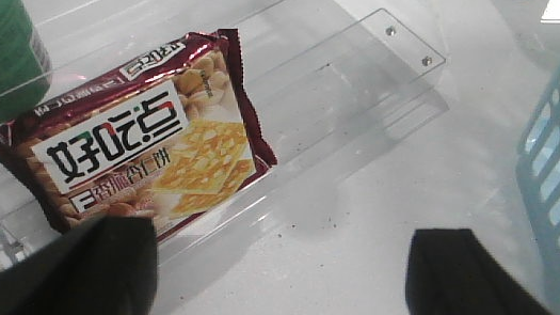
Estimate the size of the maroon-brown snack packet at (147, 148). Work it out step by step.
Real size ≈ 13.6 cm
Edges: (39, 202), (248, 99)
Size in pixels = √((248 − 39)² + (202 − 99)²) = 233 px
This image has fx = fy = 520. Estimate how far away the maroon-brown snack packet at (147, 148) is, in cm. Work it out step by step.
Distance = focal length × real size / size in pixels = 520 × 13.6 / 233 = 30.4 cm
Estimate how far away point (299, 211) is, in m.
0.39
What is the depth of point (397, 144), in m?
0.42
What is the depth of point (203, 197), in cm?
35.3
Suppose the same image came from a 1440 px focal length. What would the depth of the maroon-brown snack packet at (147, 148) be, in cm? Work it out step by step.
Distance = focal length × real size / size in pixels = 1440 × 13.6 / 233 = 84.1 cm
